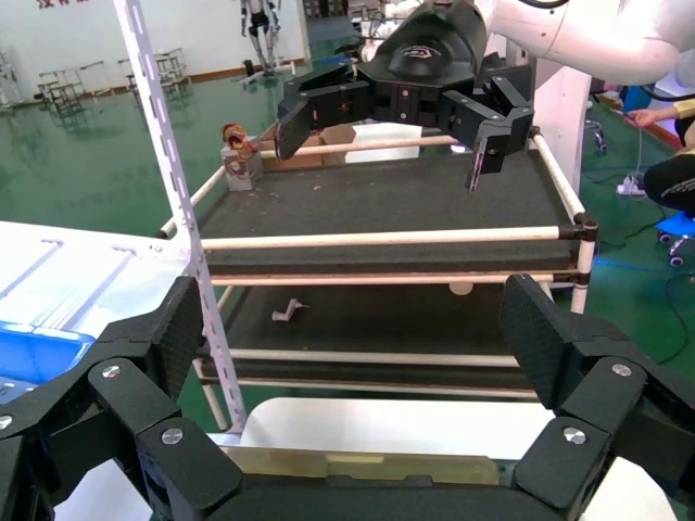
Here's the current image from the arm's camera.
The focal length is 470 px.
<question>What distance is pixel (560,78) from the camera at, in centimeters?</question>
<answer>Pixel (560,78) is at a depth of 188 centimeters.</answer>
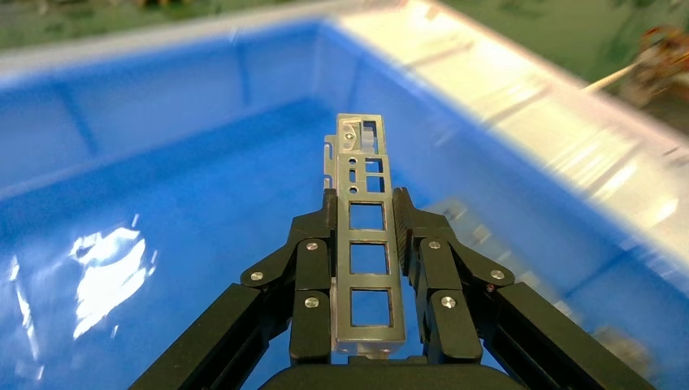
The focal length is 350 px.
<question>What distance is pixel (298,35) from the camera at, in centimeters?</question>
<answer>Pixel (298,35) is at a depth of 31 centimeters.</answer>
